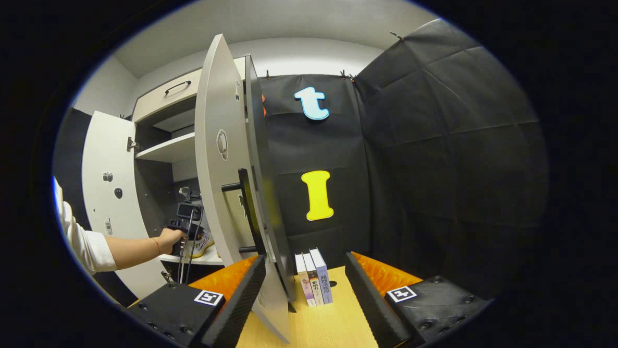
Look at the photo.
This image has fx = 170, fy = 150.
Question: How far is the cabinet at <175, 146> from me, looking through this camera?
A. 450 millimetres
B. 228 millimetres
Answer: A. 450 millimetres

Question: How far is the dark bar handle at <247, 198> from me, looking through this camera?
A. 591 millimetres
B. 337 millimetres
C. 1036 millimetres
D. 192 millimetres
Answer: D. 192 millimetres

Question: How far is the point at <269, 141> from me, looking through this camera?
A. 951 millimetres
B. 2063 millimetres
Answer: A. 951 millimetres

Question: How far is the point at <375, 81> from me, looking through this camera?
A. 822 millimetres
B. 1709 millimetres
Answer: A. 822 millimetres

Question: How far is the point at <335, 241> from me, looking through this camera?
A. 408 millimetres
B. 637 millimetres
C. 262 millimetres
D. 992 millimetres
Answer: D. 992 millimetres

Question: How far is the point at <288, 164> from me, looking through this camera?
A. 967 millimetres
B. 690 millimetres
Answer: A. 967 millimetres

